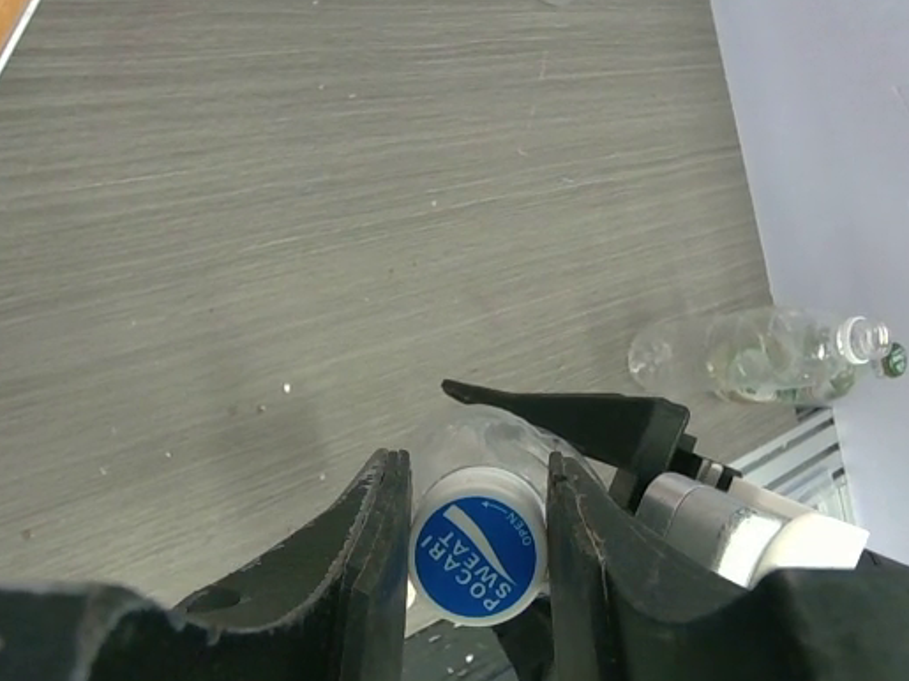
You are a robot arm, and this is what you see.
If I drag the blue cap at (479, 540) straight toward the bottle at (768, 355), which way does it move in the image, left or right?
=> right
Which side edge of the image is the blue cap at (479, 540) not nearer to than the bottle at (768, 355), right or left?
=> right
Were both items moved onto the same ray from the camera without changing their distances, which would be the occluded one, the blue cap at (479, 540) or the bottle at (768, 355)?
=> the bottle
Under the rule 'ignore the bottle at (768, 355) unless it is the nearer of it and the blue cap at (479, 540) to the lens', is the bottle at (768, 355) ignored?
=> yes
